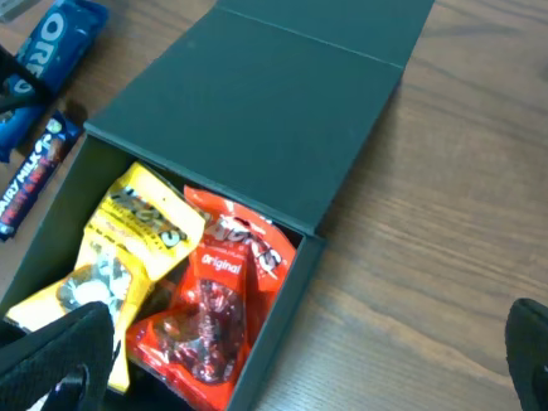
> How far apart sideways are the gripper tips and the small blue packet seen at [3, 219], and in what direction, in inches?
Close to 12 in left.
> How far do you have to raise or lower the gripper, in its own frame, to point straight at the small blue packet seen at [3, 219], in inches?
Move the gripper 5 in down.
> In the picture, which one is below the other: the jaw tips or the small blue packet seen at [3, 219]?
The jaw tips appear below the small blue packet seen at [3, 219] in the picture.
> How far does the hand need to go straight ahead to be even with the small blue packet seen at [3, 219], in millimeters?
I'd say 270 mm.
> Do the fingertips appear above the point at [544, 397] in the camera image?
Yes.
